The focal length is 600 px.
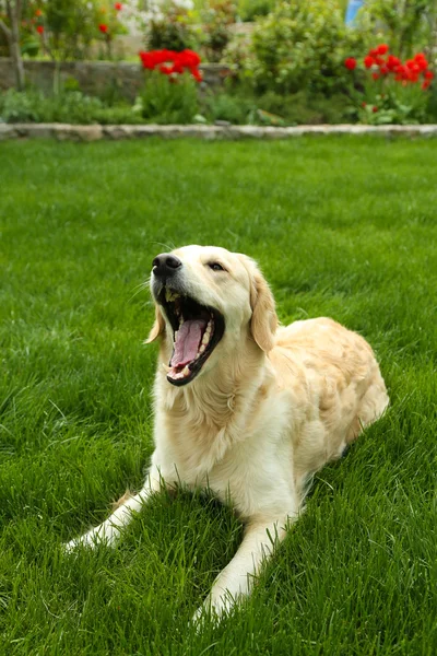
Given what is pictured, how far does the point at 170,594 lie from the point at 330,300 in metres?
2.47

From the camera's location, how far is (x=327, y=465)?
2.47 metres

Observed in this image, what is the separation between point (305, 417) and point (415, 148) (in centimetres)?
692

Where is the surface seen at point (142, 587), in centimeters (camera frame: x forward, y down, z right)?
(179, 78, -23)

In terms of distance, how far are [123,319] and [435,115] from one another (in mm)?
8667

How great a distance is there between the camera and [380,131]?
908 cm

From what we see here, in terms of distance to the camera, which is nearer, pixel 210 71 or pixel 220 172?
pixel 220 172

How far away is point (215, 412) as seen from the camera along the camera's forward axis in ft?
7.35

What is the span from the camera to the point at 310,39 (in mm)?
11039

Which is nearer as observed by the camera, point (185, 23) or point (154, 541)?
point (154, 541)

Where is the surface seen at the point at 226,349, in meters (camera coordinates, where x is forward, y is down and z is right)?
(2.27, 0.08, 0.03)

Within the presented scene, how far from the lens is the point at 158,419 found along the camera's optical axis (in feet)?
7.75

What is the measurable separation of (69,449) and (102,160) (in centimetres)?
600

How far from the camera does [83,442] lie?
251 centimetres

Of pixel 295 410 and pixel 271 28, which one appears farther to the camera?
pixel 271 28

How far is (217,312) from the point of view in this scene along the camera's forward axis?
2252 millimetres

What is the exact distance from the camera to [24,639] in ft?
5.26

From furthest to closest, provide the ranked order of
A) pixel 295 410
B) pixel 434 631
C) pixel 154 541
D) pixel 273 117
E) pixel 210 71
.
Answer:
pixel 210 71
pixel 273 117
pixel 295 410
pixel 154 541
pixel 434 631

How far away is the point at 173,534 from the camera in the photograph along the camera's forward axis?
2.03 m

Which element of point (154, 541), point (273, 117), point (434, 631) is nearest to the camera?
point (434, 631)

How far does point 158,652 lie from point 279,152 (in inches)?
294

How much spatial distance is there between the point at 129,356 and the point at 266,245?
199cm

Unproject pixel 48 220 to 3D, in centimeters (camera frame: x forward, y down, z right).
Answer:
(546, -98, -155)
